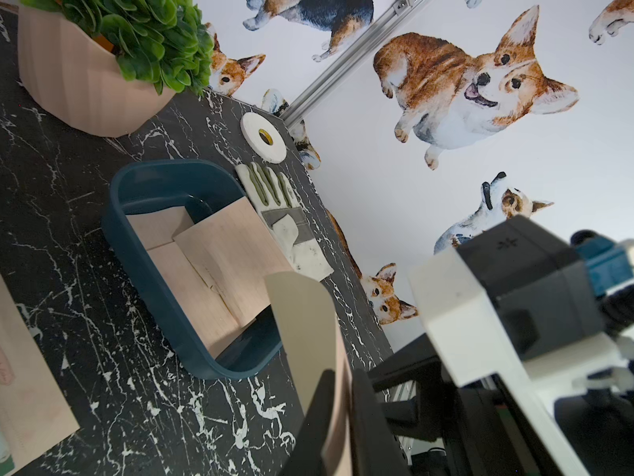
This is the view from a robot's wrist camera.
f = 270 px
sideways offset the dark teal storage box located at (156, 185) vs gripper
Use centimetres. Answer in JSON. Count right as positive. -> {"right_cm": -22.7}
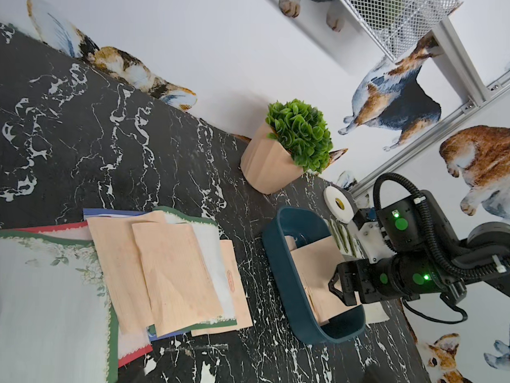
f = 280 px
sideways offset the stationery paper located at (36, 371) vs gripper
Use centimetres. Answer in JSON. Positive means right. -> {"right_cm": -19.3}
